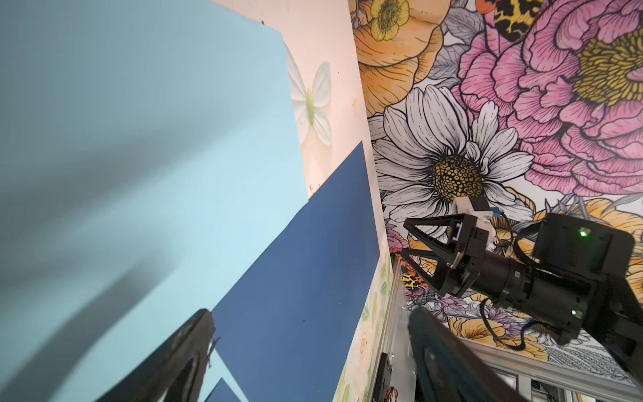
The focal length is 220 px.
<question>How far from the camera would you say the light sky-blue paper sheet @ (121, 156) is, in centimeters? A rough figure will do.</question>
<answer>9 cm</answer>
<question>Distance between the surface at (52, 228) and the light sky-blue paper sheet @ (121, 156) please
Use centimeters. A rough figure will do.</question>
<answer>3 cm</answer>
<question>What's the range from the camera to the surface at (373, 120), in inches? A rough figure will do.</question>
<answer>17 in</answer>
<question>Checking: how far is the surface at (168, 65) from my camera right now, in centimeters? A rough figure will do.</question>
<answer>11 cm</answer>
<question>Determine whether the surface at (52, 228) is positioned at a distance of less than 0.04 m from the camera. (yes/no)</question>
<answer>no</answer>
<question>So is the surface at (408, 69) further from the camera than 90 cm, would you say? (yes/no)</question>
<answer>no</answer>
